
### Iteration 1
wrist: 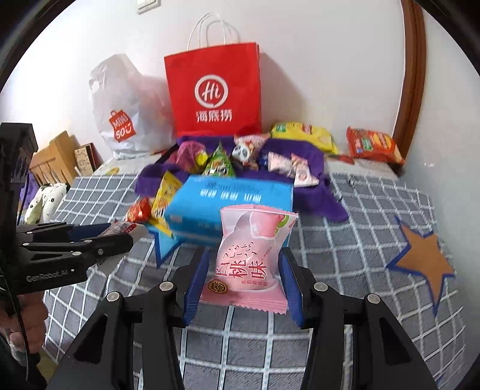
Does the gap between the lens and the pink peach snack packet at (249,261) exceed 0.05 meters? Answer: Yes.

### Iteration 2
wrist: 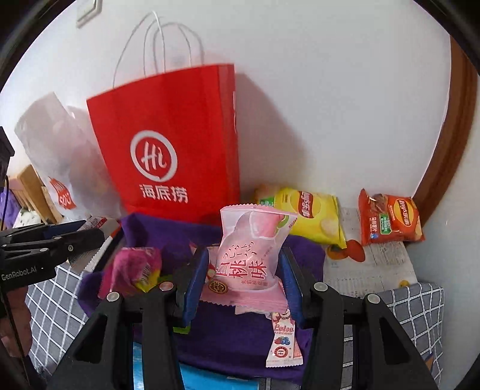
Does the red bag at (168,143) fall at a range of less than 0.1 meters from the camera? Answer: No.
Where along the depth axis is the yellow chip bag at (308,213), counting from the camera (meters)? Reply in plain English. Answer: 0.313 meters or so.
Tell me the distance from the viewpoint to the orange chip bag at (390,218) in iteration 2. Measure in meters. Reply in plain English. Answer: The orange chip bag at (390,218) in iteration 2 sits about 0.295 meters away.
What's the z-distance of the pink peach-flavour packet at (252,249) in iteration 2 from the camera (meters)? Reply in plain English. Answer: That's 0.103 meters.
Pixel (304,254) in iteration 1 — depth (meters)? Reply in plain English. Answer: It's 0.226 meters away.
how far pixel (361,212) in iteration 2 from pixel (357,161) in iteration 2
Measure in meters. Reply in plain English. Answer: Somewhere around 0.107 meters.
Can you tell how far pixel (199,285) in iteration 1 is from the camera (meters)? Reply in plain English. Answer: Looks like 0.086 meters.
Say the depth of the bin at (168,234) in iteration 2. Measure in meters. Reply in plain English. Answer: Looks like 0.310 meters.
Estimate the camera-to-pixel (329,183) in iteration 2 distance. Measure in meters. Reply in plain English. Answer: About 0.356 meters.
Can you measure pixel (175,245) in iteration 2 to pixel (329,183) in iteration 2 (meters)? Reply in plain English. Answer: Roughly 0.326 meters in a straight line.
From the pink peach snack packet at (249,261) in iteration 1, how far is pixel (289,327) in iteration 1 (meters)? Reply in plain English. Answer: My estimate is 0.114 meters.
